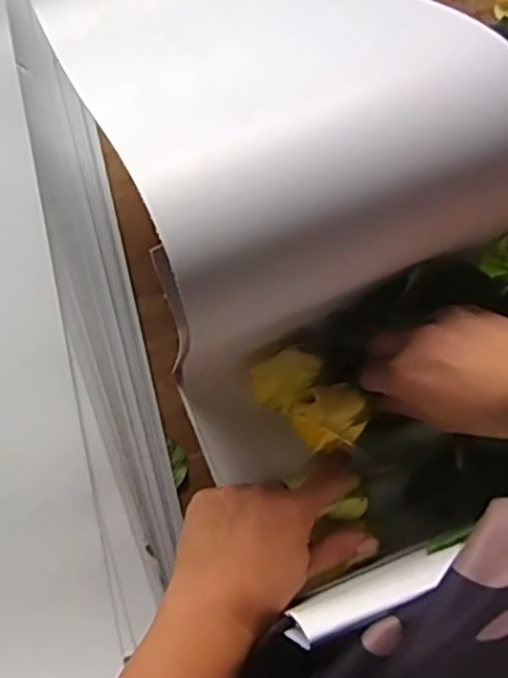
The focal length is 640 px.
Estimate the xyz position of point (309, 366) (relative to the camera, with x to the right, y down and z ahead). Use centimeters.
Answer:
(2.8, 1.6, 40.5)

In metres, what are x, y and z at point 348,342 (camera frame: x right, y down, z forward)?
(0.054, 0.001, 0.426)

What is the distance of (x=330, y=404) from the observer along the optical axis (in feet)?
1.297

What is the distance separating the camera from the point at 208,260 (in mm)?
310

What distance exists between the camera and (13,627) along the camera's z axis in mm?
380

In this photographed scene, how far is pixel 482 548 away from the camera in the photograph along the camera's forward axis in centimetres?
30.2

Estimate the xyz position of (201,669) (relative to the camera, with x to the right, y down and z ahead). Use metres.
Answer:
(-0.027, 0.150, 0.296)

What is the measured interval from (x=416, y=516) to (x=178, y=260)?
23.5cm

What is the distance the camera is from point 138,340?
0.473m

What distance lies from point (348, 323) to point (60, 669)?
10.95 inches

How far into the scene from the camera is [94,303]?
451mm

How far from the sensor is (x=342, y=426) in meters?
0.396

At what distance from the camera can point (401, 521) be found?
427 millimetres

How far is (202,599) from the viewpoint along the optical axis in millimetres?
317
